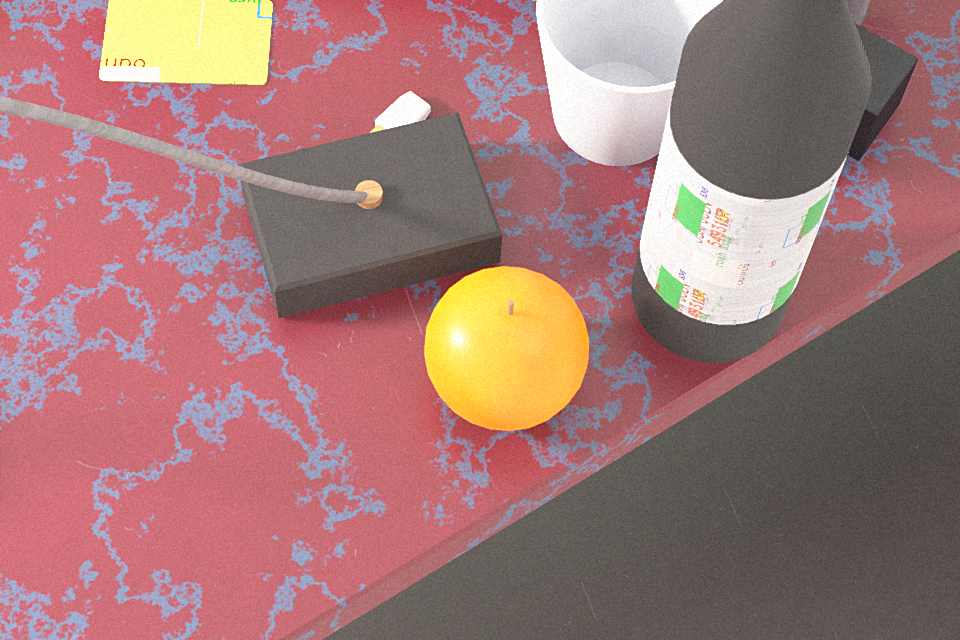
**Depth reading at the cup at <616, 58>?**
Roughly 938 millimeters.

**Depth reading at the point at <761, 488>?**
Roughly 1844 millimeters.

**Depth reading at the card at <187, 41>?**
Roughly 942 millimeters.

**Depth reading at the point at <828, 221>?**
Roughly 904 millimeters.

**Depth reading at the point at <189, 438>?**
Roughly 839 millimeters.

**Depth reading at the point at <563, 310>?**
Roughly 806 millimeters.

